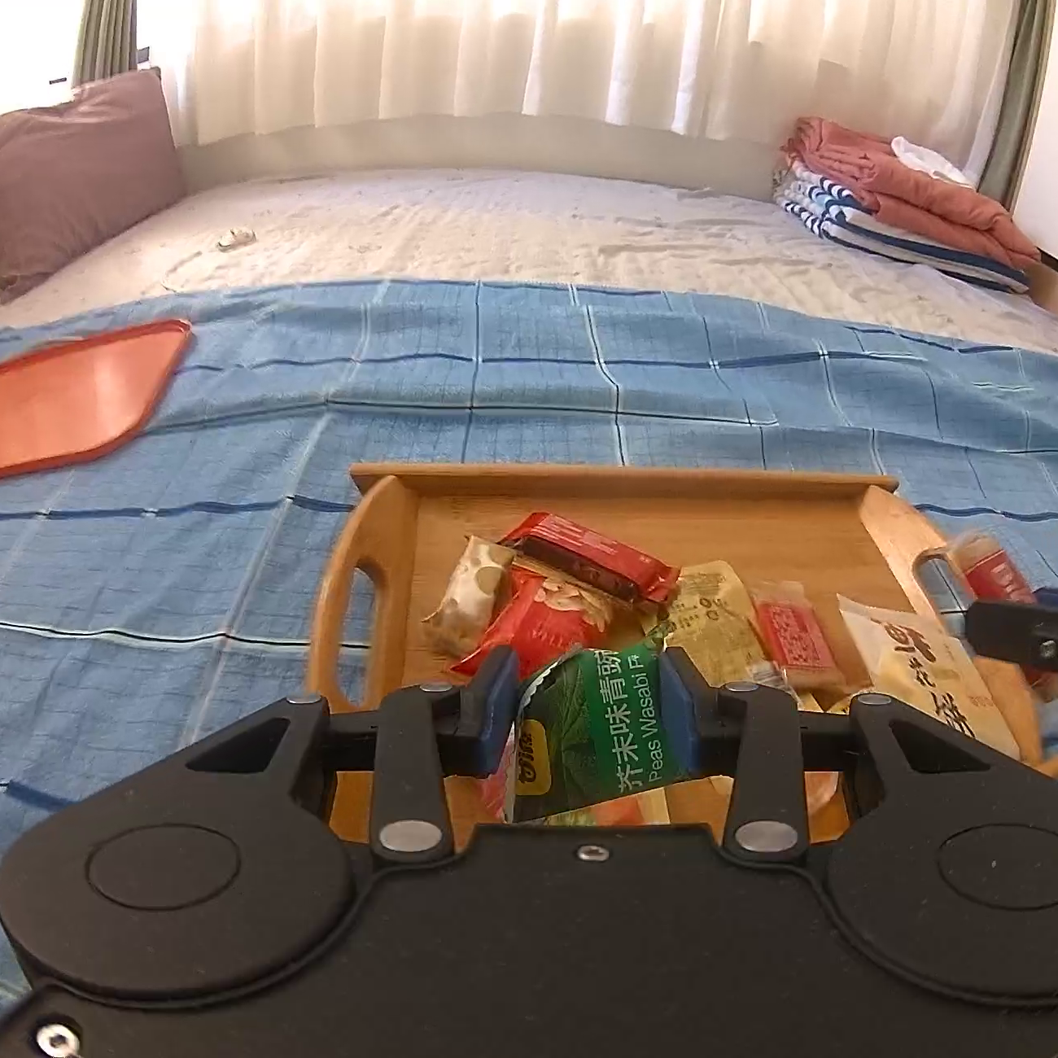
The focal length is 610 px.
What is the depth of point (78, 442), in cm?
36.2
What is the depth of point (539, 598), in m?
0.26
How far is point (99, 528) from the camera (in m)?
0.30
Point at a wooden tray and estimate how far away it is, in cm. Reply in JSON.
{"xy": [841, 534], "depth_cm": 37.7}
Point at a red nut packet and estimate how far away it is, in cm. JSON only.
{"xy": [557, 541], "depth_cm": 31.6}
